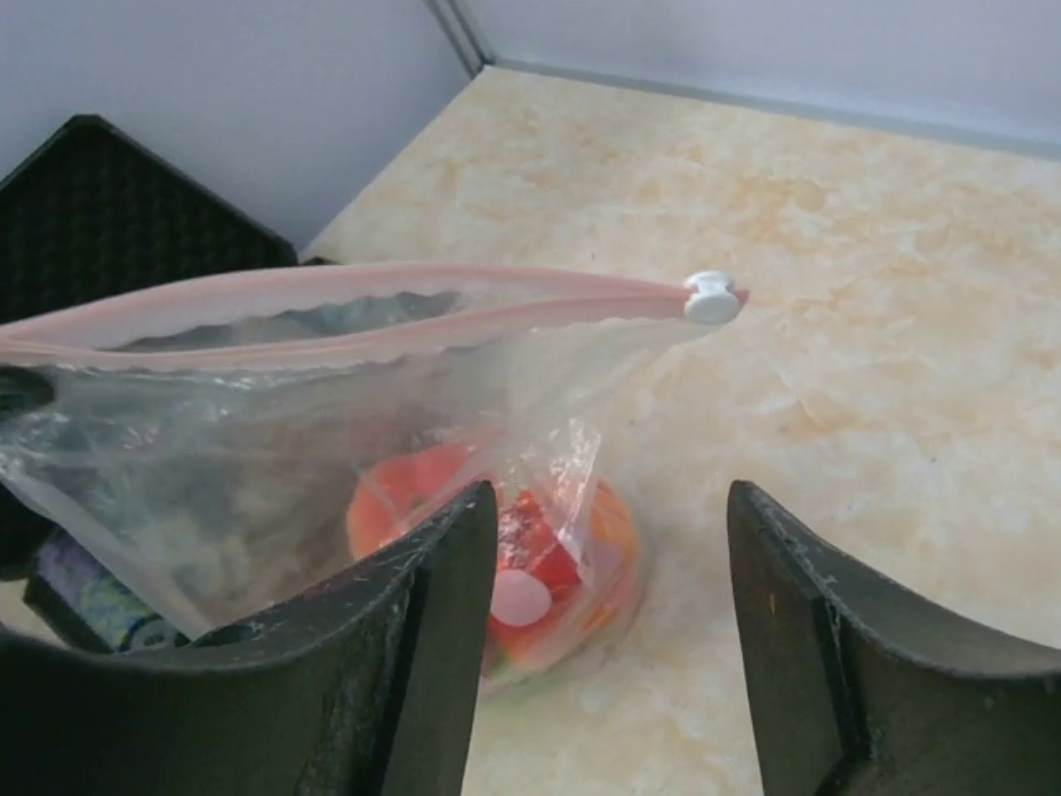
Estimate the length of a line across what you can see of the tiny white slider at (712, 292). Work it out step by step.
Real size ≈ 1.5 cm
Edges: (712, 271), (712, 324)
Size in the image = 324 - 271 = 53 px
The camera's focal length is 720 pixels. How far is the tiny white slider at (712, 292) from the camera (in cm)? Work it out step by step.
Depth = focal length * real size / size in the image = 720 * 1.5 / 53 = 20.4 cm
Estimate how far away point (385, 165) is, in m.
0.83
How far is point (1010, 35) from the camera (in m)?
0.47
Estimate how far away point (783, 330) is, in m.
0.48
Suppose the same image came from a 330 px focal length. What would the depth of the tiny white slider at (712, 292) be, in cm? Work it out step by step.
Depth = focal length * real size / size in the image = 330 * 1.5 / 53 = 9.3 cm
